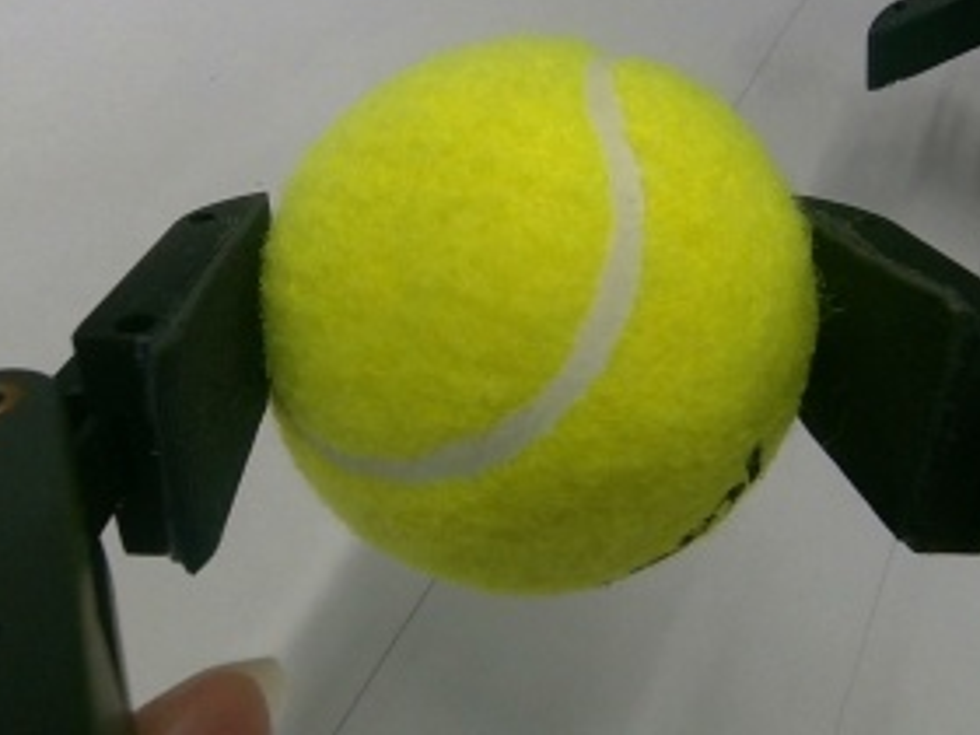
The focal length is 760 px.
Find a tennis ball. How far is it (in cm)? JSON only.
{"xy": [540, 281], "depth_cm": 7.7}
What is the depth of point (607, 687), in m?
0.165
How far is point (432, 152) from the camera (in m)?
0.083
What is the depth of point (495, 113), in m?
0.083
